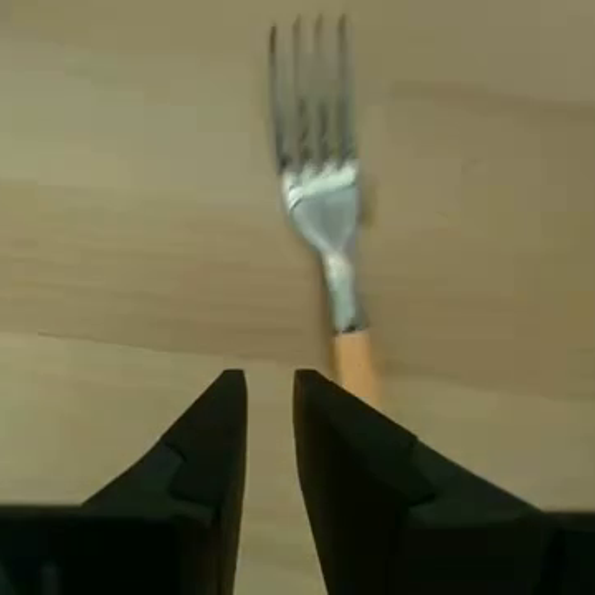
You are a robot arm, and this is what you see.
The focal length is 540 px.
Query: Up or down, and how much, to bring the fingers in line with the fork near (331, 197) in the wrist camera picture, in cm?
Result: up by 2.7
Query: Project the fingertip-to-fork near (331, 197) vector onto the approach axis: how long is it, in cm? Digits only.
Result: 7.0
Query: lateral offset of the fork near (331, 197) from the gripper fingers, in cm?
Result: right by 2.3
